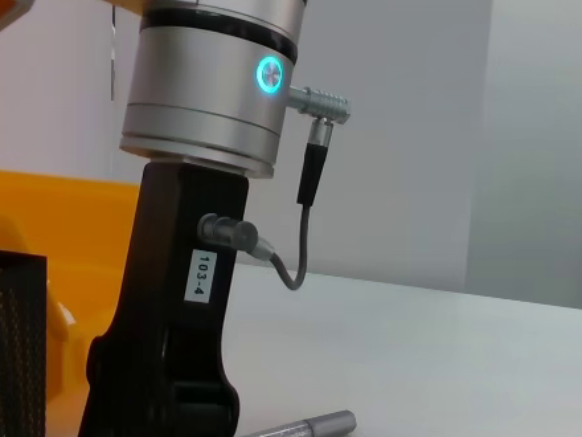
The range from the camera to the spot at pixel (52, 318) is 41.5 centimeters.
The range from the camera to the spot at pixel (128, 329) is 28.3 centimeters.
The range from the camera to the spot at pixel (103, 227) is 54.7 centimeters.
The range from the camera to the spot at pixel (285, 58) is 28.6 centimeters.
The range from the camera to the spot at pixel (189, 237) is 27.7 centimeters.
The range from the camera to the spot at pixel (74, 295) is 55.6 centimeters.
